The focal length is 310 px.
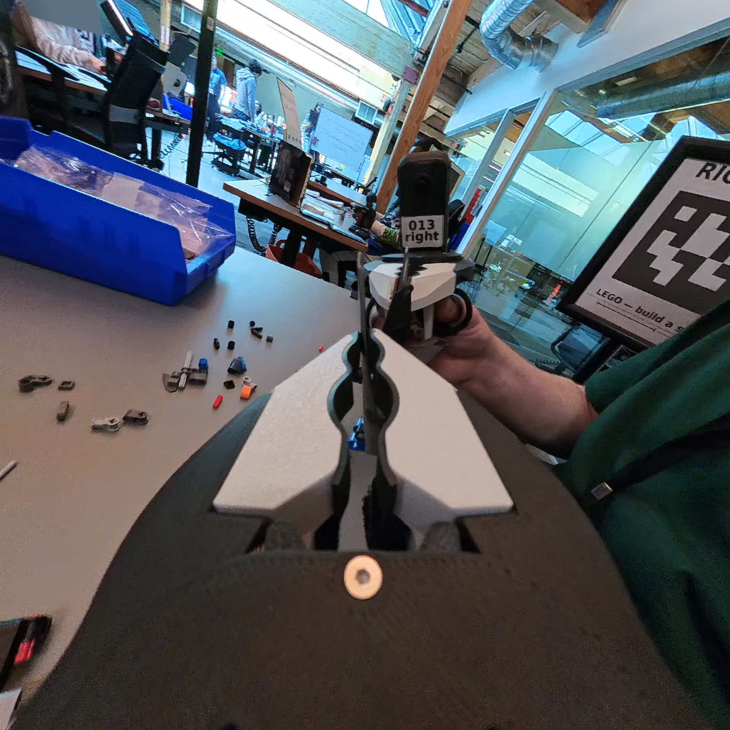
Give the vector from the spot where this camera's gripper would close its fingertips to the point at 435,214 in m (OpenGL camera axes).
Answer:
(0.064, 0.123, -0.130)

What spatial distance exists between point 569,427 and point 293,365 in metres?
0.344

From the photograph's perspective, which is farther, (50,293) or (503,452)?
(50,293)

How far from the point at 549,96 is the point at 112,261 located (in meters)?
4.651

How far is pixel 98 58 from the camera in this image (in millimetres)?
2126

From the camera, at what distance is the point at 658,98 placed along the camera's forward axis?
288.4cm

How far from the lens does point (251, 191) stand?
1.575m

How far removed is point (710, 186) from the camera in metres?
0.475

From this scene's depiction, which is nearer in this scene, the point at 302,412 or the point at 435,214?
the point at 302,412

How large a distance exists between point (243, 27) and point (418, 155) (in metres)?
7.021

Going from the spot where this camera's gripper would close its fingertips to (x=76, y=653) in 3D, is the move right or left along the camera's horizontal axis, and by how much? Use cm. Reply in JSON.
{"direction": "left", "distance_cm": 4.2}

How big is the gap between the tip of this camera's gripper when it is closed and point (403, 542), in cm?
16.6

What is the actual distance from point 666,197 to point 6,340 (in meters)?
0.880

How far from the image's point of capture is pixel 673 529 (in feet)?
0.713

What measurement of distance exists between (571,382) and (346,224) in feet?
5.986

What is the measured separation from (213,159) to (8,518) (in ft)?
20.694

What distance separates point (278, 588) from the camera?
0.048 m

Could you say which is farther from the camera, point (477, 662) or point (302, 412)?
point (302, 412)

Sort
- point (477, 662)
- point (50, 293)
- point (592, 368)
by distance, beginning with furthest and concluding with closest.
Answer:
1. point (592, 368)
2. point (50, 293)
3. point (477, 662)

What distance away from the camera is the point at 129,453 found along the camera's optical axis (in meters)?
0.222

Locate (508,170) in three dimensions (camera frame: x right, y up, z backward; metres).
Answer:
(1.705, 2.306, -3.639)

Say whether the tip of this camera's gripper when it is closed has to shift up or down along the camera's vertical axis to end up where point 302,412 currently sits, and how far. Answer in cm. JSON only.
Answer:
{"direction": "down", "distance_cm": 2.9}

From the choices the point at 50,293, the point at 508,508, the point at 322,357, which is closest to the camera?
the point at 508,508

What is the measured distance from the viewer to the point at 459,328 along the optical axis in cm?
25.1

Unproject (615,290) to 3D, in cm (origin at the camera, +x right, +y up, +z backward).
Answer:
(46.5, 13.9, -56.9)

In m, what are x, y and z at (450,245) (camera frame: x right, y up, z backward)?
(0.773, 1.080, -2.774)

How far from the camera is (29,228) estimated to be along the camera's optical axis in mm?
318
